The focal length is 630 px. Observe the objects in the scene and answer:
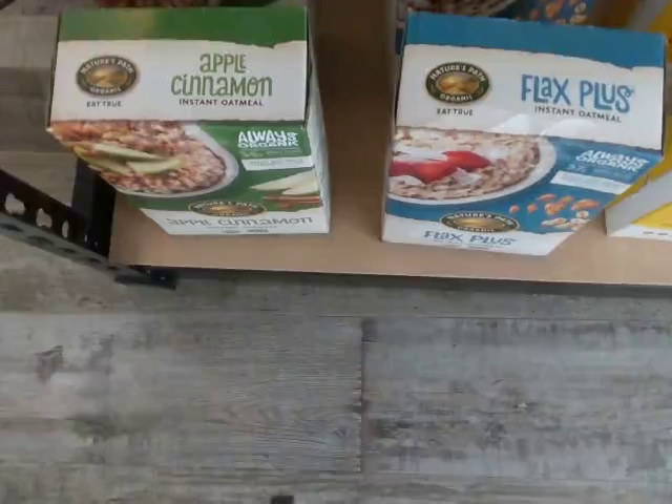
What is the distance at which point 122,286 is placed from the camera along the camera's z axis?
1.897ft

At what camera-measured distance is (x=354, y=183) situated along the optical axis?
0.501 meters

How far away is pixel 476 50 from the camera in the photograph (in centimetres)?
30.0

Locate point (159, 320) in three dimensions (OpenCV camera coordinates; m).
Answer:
(-0.167, 0.052, 0.571)

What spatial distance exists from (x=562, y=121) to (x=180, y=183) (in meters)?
0.209

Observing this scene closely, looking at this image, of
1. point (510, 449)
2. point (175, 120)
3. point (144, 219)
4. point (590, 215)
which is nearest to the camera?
point (175, 120)

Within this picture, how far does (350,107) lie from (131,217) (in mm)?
195

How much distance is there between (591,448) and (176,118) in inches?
17.06

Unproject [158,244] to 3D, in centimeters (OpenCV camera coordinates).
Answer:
(-14.7, -1.5, 50.0)

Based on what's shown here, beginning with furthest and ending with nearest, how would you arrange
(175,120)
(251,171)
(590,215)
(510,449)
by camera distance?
1. (510,449)
2. (590,215)
3. (251,171)
4. (175,120)

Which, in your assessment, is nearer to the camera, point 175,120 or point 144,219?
point 175,120

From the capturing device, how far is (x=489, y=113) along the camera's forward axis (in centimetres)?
29.2

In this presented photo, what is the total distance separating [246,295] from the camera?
1.874 feet

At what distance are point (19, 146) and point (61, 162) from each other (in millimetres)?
45

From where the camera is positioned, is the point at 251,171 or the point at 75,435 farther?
the point at 75,435

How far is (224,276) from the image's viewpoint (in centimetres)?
57.4

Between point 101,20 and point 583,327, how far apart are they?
1.449 ft

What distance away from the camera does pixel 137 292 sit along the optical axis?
1.892 ft

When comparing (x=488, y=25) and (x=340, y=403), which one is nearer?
(x=488, y=25)

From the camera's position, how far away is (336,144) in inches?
19.94

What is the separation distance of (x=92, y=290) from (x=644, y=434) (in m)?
0.497

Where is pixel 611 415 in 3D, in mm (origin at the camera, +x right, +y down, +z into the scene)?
(226, 128, 540)

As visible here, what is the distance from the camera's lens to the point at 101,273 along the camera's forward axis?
1.906 ft
